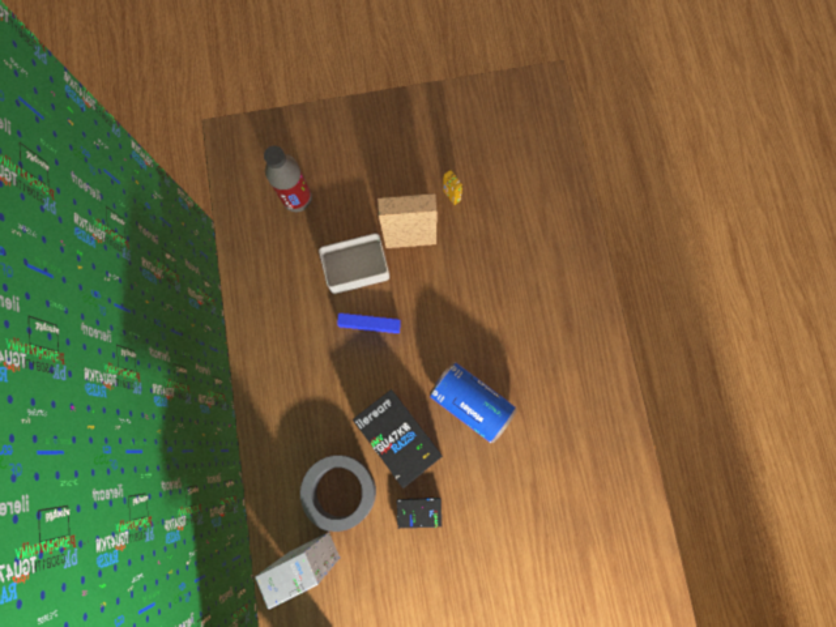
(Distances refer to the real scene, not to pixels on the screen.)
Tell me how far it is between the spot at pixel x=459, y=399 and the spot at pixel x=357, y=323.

approximately 8.0 inches

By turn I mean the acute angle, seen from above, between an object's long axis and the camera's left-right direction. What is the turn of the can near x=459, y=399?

approximately 37°

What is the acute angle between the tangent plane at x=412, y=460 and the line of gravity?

approximately 90°

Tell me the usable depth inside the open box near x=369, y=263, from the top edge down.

approximately 1.5 inches

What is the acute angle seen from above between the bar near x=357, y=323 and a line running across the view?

approximately 7°

